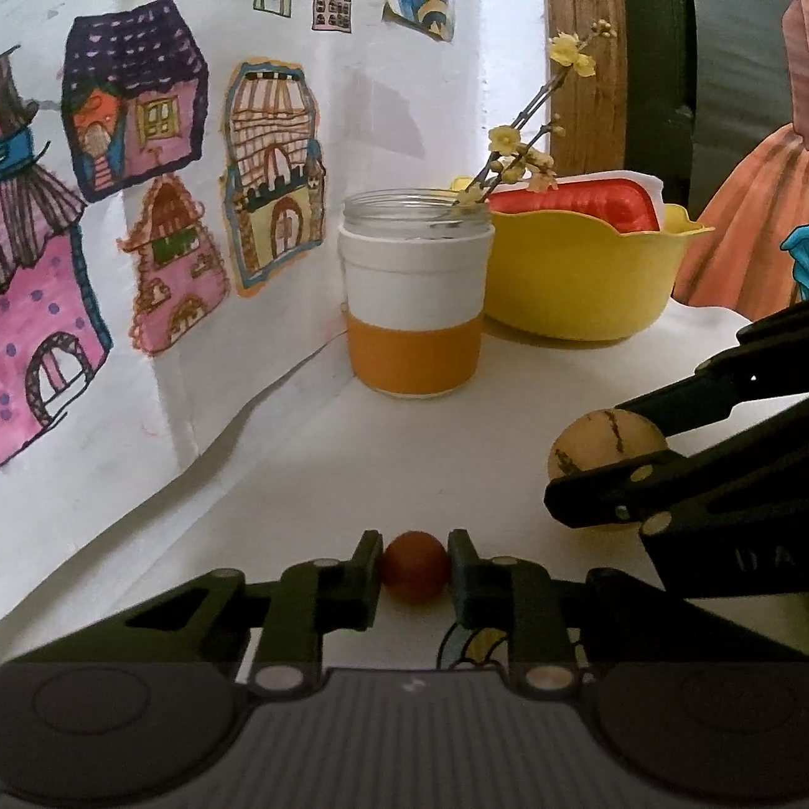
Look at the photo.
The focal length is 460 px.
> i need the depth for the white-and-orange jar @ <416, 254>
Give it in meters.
0.206 meters.
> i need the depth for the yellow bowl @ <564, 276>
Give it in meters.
0.261 meters.
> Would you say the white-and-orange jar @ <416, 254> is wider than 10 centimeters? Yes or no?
No.
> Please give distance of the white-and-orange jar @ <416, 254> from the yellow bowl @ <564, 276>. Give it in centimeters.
10.7 centimeters.
